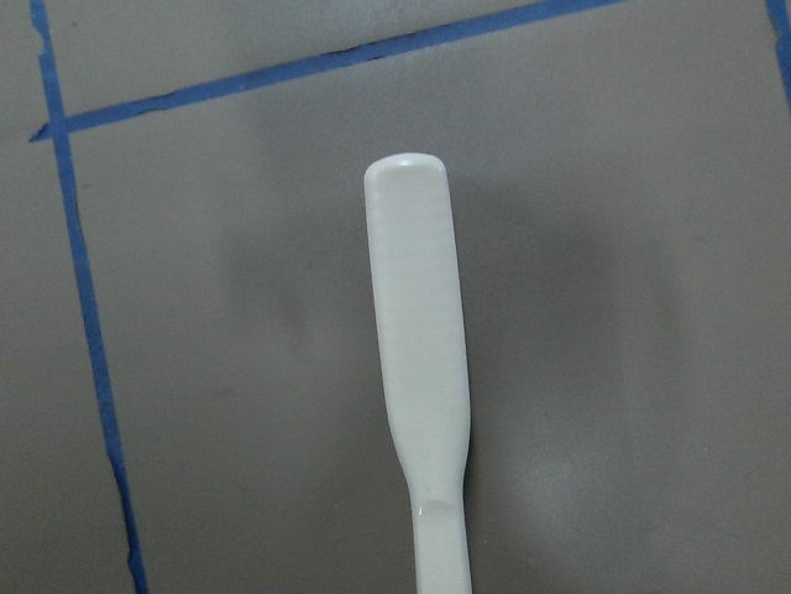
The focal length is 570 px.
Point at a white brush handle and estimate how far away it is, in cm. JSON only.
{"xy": [408, 197], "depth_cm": 26.1}
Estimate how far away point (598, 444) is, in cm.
30.8
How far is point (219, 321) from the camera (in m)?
0.327
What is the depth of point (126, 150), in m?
0.331
